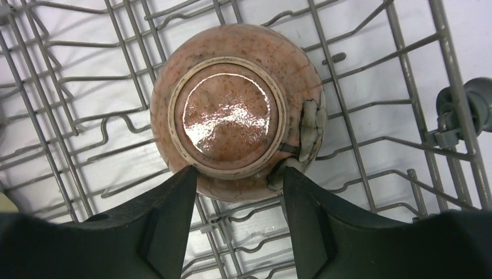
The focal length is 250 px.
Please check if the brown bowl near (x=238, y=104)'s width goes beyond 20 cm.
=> no
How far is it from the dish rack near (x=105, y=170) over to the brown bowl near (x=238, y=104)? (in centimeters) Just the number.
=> 17
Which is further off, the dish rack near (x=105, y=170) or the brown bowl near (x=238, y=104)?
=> dish rack
